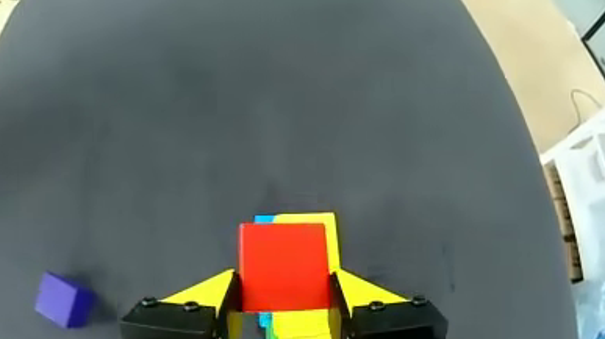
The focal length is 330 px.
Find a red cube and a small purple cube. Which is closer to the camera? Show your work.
Red cube: at (283, 271), depth ≈ 10.9 cm
Small purple cube: at (64, 302), depth ≈ 16.2 cm
Compare the depths: 10.9 < 16.2
Closer to the camera: red cube
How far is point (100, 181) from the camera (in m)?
0.23
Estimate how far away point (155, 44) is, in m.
0.30
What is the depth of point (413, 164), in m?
0.29
